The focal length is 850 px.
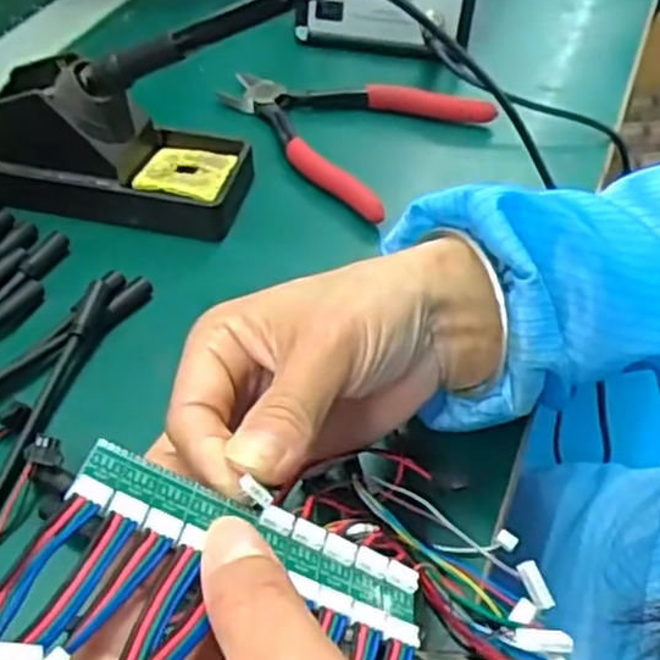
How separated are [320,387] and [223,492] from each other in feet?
0.145

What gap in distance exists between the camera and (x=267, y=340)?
0.280 meters

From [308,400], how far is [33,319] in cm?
22.7

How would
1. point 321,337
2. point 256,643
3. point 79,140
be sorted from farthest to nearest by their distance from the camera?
point 79,140 > point 321,337 > point 256,643

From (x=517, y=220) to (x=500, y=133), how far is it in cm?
28.6

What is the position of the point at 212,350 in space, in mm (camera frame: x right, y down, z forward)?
(-38, 7, 278)

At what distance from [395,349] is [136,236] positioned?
254 mm

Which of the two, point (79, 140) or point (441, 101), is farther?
point (441, 101)

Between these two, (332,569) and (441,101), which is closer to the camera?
(332,569)

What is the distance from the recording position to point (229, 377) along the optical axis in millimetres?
276

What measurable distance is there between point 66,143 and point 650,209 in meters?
0.307

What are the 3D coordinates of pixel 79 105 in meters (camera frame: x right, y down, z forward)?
(-0.137, -0.123, 0.458)

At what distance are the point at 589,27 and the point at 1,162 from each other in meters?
0.523

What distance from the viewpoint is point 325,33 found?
634 mm

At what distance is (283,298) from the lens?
0.943ft

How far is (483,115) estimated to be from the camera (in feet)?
1.874

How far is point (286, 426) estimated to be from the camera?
0.810 ft

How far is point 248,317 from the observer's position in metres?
0.283

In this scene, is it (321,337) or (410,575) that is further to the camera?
(321,337)

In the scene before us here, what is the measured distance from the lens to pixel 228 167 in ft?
1.641

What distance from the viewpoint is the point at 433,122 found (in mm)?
579

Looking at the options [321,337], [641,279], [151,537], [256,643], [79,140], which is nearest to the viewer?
[256,643]

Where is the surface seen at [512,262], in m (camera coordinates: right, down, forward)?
(0.063, -0.023, 0.293)
